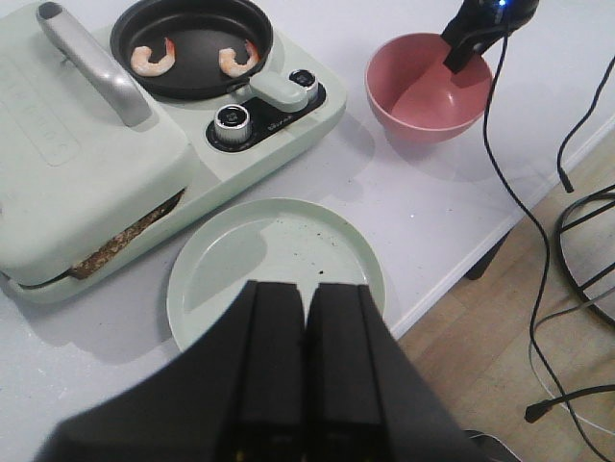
**Looking at this photo, what's the depth of the surface at (558, 217)?**
1511mm.

**Looking at this photo, what's the depth of the surface at (504, 309)?**
1294mm.

**Looking at this photo, what's the depth of the surface at (580, 73)?**
613mm.

**Looking at this photo, what's the depth of the surface at (106, 247)?**
358mm.

